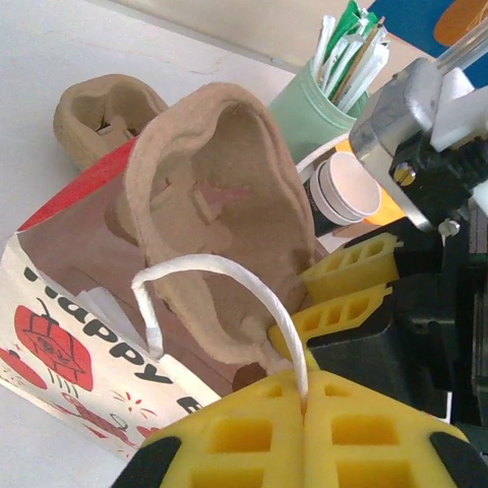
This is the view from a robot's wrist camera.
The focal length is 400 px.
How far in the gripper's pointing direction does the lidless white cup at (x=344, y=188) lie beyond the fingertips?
About 38.3 centimetres, forward only.
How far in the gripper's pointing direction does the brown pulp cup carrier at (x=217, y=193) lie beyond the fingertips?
About 12.3 centimetres, forward only.
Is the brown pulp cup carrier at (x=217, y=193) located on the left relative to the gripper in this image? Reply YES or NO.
YES.
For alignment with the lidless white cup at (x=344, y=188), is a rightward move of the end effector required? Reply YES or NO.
YES.
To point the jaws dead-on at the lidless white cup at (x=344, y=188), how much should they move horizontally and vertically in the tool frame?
Move 4.9 centimetres right and 7.4 centimetres down.
